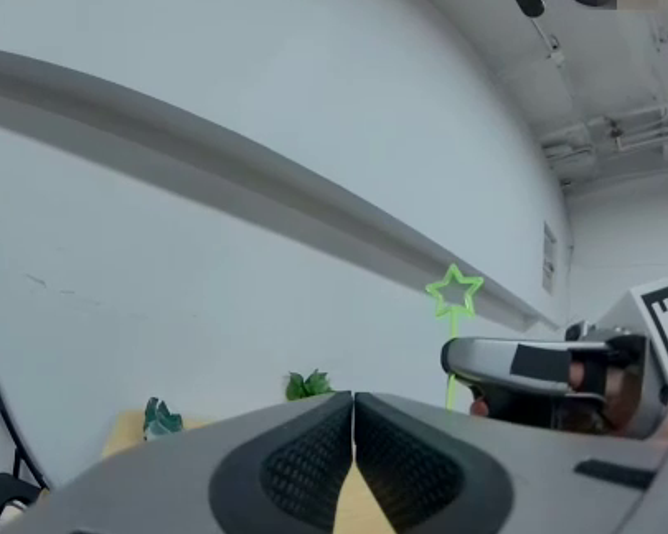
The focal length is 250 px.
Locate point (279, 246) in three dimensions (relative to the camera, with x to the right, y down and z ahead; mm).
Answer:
(-172, -65, 777)

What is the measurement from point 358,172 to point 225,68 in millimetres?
485

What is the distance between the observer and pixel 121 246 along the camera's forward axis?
562mm

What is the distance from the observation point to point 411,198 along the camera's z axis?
0.849 m

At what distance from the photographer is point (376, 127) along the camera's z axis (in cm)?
78.9

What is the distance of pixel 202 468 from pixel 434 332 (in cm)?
121.8

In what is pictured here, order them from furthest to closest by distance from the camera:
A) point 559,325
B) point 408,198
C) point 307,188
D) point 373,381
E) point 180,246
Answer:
point 559,325 > point 373,381 > point 408,198 > point 307,188 > point 180,246

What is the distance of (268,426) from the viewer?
7.4 centimetres

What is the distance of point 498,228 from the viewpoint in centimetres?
120.1

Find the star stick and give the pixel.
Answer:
(452, 292)

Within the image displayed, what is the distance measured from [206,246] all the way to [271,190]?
0.264 metres

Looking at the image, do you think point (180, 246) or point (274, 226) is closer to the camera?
point (180, 246)

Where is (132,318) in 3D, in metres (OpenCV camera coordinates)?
(-0.540, 0.137, 0.567)

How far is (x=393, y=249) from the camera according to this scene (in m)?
1.007

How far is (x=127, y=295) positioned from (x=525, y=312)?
2.302 meters

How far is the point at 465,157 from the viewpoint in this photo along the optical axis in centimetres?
107.6

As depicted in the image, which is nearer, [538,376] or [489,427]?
[489,427]

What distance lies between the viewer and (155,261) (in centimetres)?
60.5
